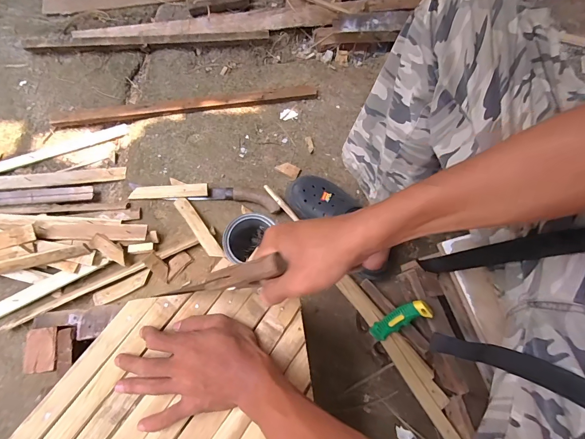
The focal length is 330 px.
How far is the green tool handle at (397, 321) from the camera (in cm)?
62.8
